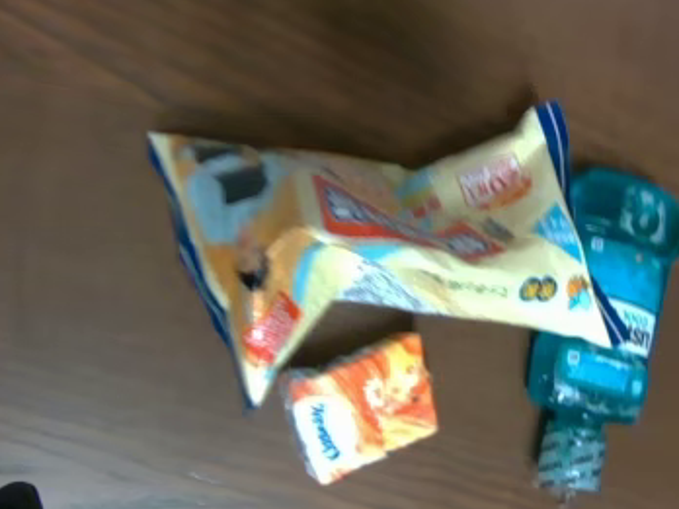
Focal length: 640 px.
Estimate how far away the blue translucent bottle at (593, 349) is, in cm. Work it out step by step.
True size ≈ 17.6 cm
Edge pixels: (559, 493), (636, 177)
Apparent size = sqrt((636 - 559)^2 + (493 - 177)^2) = 325 px
Depth = focal length * true size / apparent size = 640 * 17.6 / 325 = 34.7 cm
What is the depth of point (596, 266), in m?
0.343
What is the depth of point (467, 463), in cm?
35.1
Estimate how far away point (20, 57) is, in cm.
29.1
